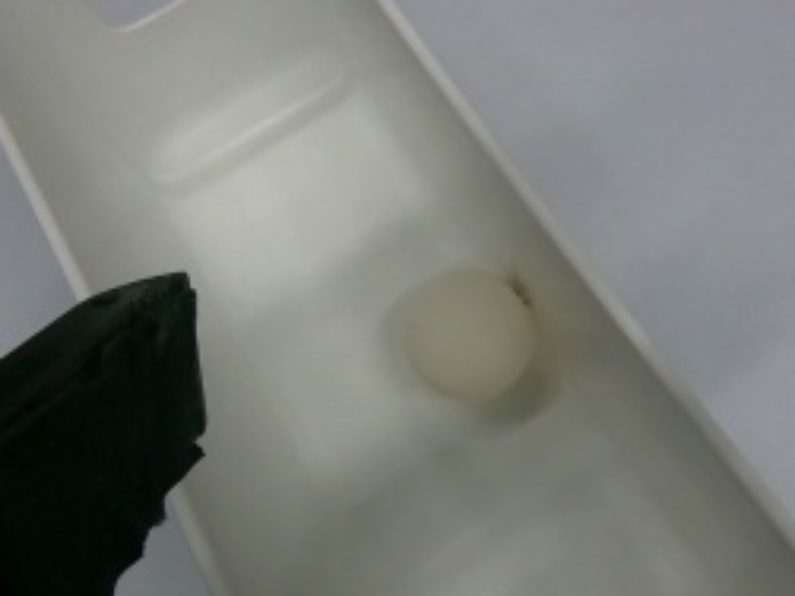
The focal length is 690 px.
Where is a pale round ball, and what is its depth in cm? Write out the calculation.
Location: (470, 334)
Endpoints: (409, 367), (531, 306)
Size in the image = √((531 - 409)² + (367 - 306)²) = 136 px
Physical size ≈ 4.5 cm
Depth = focal length · physical size / size in the image = 690 · 4.5 / 136 = 22.8 cm
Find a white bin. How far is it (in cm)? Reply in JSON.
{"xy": [682, 423], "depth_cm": 13.7}
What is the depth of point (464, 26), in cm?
27.1
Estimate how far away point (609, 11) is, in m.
0.267
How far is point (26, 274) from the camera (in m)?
0.260
